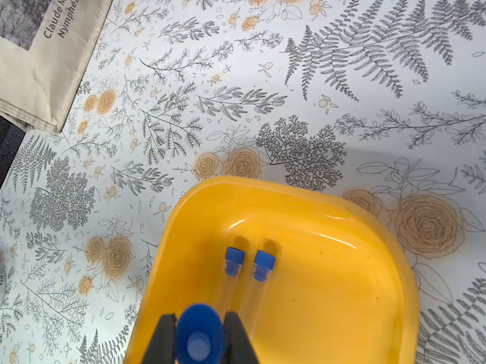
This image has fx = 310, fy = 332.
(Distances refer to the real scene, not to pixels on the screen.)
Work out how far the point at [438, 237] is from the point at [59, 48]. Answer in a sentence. It comes to 53.4 centimetres.
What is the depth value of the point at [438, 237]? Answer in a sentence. It's 22.6 centimetres away.
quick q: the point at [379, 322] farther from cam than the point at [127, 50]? no
